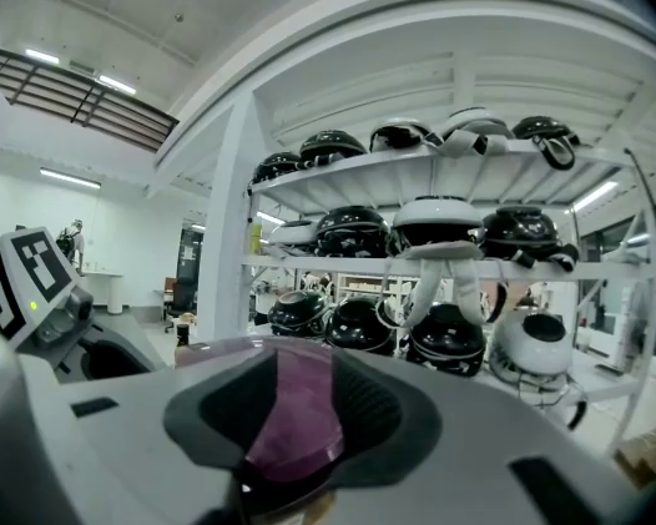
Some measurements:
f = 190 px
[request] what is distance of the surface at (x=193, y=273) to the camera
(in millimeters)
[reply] Maybe 3905 mm.
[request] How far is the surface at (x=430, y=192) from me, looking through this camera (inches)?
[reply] The depth is 37.1 in.
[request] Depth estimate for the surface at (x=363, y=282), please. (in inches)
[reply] Roughly 221.5 in from the viewpoint.
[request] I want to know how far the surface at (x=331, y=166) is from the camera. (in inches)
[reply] Depth: 29.9 in.
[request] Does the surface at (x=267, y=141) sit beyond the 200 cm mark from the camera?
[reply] no
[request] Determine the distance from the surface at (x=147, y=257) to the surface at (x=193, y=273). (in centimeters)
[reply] Looks like 116.5 cm.
